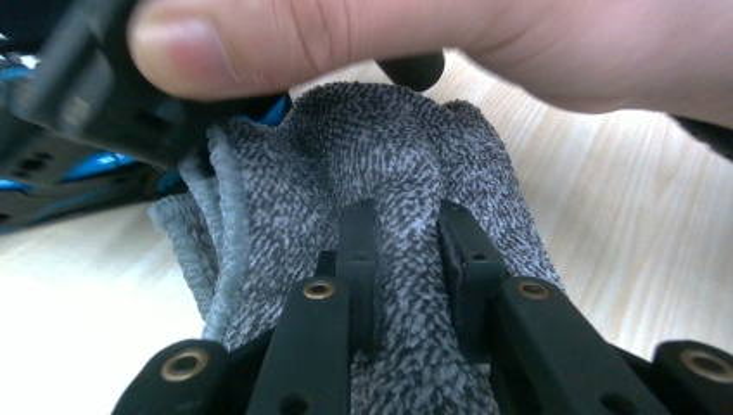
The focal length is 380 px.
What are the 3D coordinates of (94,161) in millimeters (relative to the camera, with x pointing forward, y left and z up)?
(116, 85, 14)

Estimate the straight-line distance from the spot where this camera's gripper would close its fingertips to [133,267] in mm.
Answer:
92

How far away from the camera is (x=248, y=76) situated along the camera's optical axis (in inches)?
2.66

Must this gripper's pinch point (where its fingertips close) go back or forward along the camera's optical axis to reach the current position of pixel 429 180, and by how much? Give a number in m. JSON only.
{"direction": "back", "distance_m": 0.028}

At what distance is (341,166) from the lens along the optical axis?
89 millimetres

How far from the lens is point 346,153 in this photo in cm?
8.9

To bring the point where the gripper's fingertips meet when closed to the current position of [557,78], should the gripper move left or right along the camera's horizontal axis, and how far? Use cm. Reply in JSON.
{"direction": "right", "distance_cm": 3.1}

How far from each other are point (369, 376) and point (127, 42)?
0.07m

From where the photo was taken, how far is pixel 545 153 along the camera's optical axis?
0.18 metres

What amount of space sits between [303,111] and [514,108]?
0.14 meters

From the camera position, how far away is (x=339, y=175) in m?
0.09

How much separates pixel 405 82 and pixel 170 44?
0.351 feet

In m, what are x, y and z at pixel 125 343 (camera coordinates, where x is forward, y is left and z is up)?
(0.119, 0.077, -0.043)

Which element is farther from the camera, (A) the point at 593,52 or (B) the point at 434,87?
(B) the point at 434,87

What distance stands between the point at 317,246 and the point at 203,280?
0.04 m

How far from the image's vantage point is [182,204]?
95 millimetres

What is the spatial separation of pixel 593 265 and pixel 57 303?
0.20 m

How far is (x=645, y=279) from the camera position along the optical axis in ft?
0.54

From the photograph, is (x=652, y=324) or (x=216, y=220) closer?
(x=216, y=220)

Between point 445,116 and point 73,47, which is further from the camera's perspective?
point 445,116

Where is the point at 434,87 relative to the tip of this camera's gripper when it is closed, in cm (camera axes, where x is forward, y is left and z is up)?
(7.4, -2.4, 6.8)

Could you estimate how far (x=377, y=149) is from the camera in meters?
0.09

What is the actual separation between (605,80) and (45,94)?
11.3 cm

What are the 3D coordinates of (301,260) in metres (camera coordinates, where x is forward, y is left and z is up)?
(0.078, 0.013, -0.011)

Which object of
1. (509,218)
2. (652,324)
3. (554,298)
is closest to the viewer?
(554,298)

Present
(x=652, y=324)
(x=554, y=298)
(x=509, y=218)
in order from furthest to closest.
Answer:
(x=652, y=324) > (x=509, y=218) > (x=554, y=298)

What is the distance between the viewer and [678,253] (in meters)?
0.17
